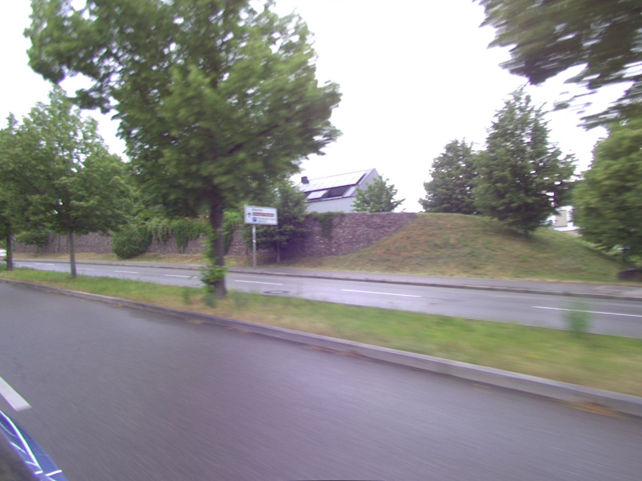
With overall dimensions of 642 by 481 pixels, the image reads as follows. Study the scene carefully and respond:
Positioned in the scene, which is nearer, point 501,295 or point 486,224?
point 501,295

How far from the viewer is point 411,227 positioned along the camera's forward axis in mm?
24232

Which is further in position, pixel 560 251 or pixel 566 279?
pixel 560 251

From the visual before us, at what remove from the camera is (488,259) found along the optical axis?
796 inches

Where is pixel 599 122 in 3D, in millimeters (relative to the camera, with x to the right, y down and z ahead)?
(3418, -1406, 4754)

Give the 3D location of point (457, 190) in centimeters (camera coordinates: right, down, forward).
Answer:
(1026, -364, 2962)

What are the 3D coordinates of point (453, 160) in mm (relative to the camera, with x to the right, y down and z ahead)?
(10426, -6157, 31098)

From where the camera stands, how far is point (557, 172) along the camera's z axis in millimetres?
20836

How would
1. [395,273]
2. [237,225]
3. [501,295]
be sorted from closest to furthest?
[501,295] < [395,273] < [237,225]

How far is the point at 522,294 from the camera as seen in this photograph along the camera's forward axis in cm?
1216

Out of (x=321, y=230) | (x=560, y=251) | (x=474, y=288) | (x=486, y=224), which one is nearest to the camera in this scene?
(x=474, y=288)

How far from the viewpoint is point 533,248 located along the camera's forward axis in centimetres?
2149

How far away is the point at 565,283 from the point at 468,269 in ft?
18.4

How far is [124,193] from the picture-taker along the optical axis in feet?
57.7

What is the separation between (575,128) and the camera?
484 centimetres

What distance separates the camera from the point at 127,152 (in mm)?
8962

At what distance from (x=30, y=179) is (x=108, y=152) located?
2788 millimetres

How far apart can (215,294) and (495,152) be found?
19513 mm

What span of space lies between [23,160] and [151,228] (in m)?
24.9

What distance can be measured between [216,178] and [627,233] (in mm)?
15631

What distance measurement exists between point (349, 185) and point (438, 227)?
82.1 feet

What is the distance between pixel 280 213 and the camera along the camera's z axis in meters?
26.8

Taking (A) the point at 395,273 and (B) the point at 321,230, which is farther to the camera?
(B) the point at 321,230
